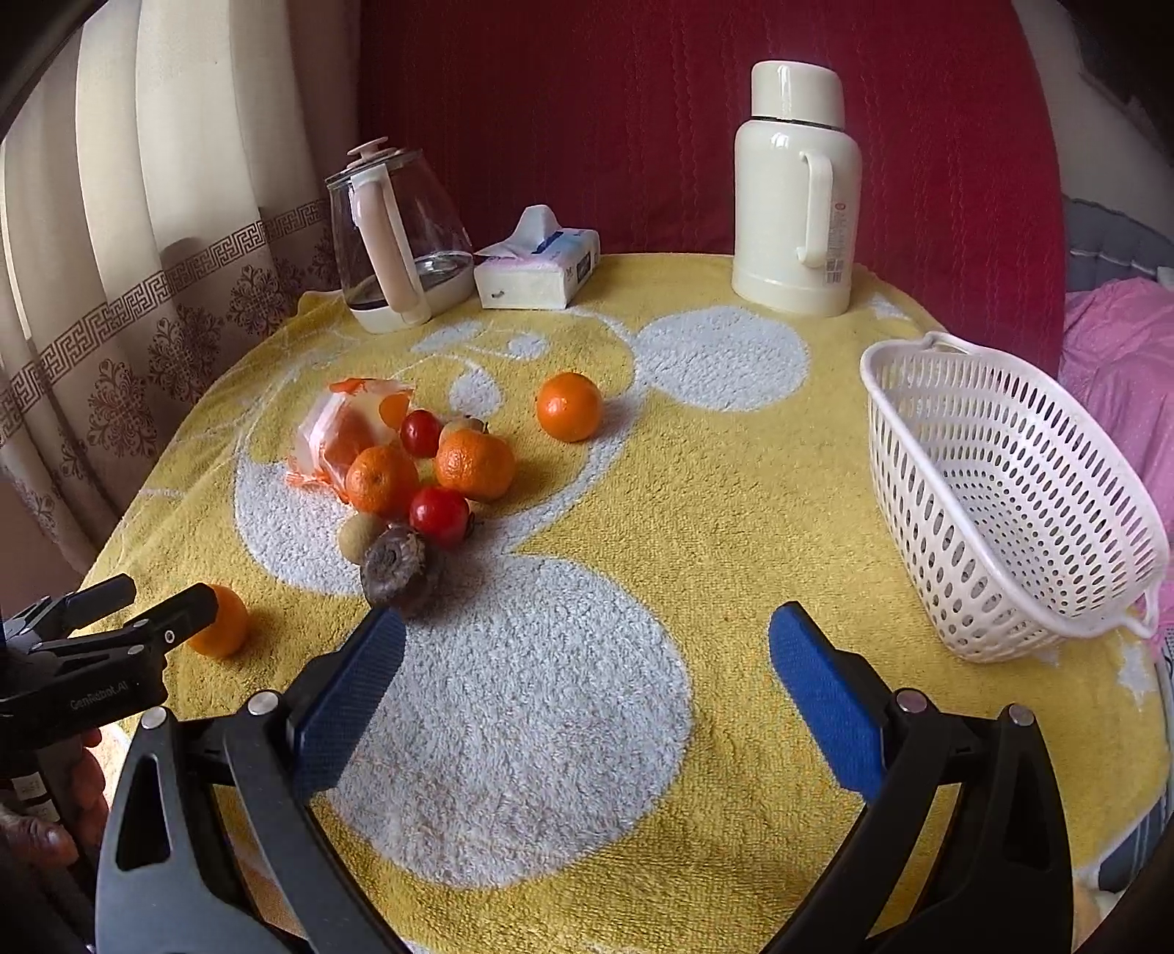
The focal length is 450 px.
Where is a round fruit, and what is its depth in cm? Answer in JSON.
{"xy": [569, 405], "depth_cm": 24.0}
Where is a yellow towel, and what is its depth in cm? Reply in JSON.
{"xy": [585, 763], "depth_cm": 13.2}
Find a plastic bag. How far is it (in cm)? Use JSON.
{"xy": [356, 415], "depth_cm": 23.7}
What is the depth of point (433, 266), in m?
0.419
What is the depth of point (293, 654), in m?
0.169
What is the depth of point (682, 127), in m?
0.669
